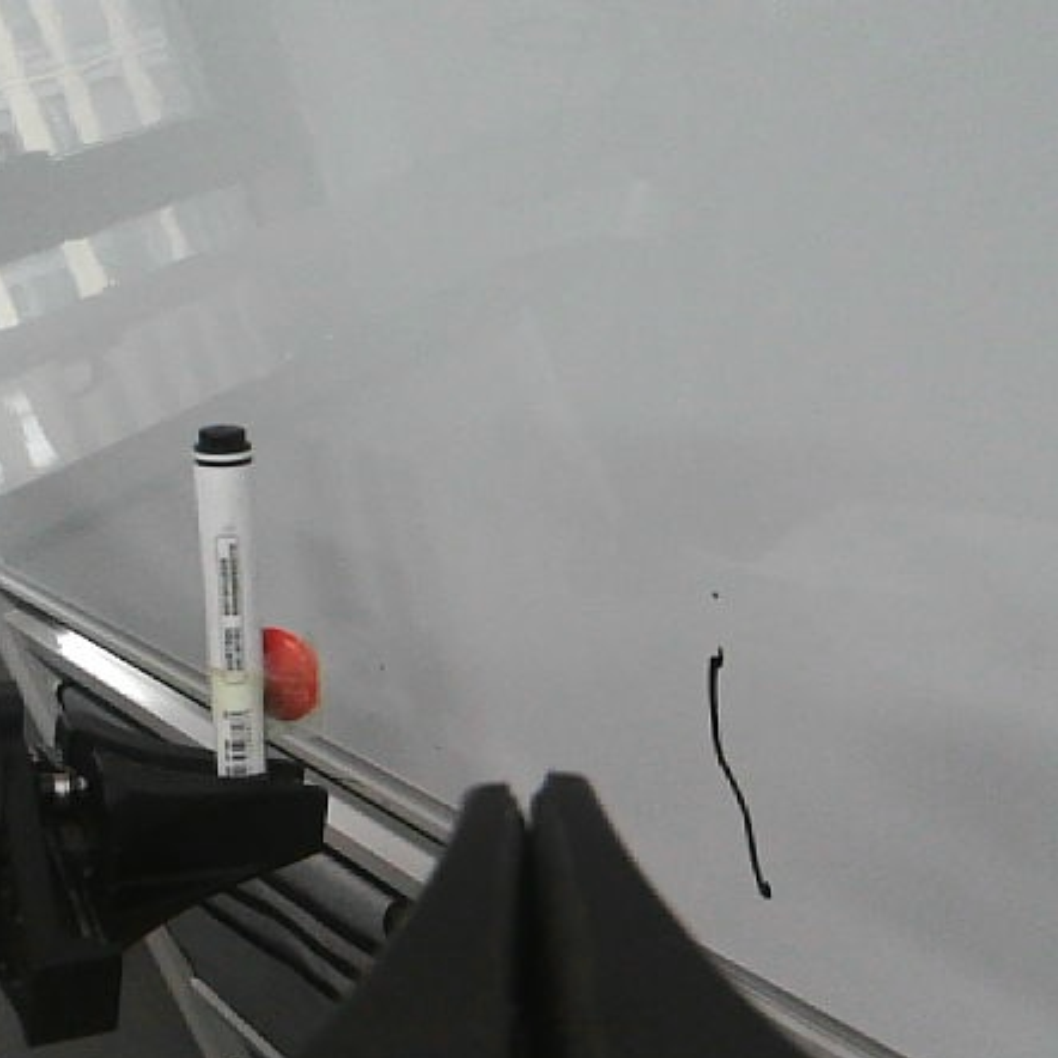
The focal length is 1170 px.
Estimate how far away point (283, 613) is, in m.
0.482
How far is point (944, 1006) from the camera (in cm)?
30.0
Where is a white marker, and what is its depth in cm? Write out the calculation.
Position in the image: (223, 453)
Endpoints: (220, 426), (241, 777)
Apparent size = √((241 − 220)² + (777 − 426)²) = 352 px
Physical size ≈ 10.1 cm
Distance from the camera = focal length × physical size ÷ apparent size = 1170 × 10.1 ÷ 352 = 33.6 cm
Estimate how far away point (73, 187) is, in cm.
43.5
